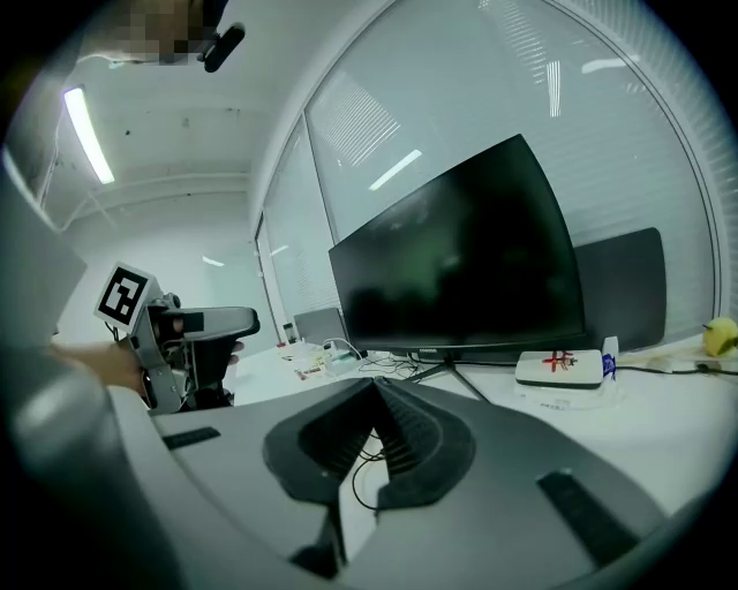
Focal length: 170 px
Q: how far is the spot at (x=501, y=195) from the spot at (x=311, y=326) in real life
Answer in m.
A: 1.220 m
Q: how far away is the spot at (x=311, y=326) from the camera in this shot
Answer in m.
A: 1.183 m
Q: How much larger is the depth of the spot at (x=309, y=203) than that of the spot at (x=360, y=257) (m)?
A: 0.473 m
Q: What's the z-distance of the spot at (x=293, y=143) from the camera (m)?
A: 1.056 m
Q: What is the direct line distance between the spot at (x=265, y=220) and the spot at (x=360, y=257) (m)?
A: 1.907 m
